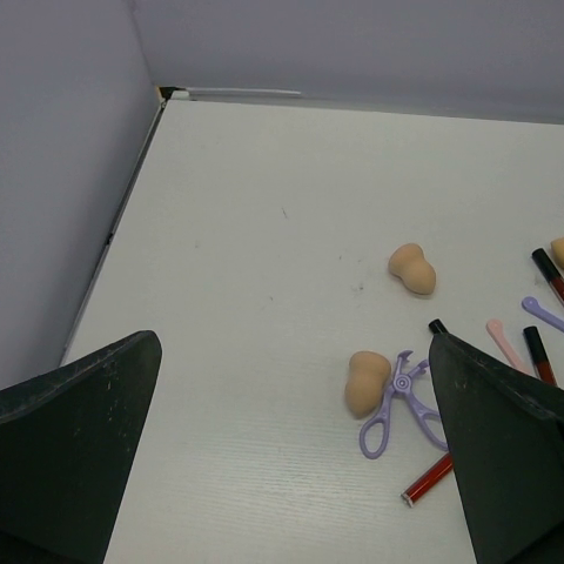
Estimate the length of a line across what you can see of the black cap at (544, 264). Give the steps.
Actual size ~ 3.6 cm
Edges: (535, 250), (554, 278)
Size in the image = sqrt((554 - 535)**2 + (278 - 250)**2) = 34 px
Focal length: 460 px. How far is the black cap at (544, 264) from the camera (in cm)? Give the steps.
Distance = focal length * actual size / size in the image = 460 * 3.6 / 34 = 48.7 cm
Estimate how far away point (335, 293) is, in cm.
48.1
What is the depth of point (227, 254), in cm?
51.1
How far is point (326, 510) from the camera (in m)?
0.378
